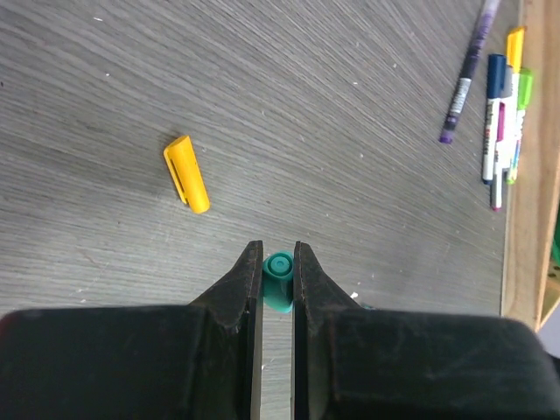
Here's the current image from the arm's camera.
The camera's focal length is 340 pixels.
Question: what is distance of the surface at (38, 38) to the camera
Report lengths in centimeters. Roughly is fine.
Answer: Around 14 cm.

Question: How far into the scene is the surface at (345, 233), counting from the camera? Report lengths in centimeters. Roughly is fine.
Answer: Around 28 cm.

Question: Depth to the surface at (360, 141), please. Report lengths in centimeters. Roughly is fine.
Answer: Around 26 cm.

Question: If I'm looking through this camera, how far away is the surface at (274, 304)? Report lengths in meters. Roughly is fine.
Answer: Around 0.13 m.

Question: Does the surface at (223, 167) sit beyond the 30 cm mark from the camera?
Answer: No.

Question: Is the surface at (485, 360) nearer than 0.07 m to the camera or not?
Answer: Yes.

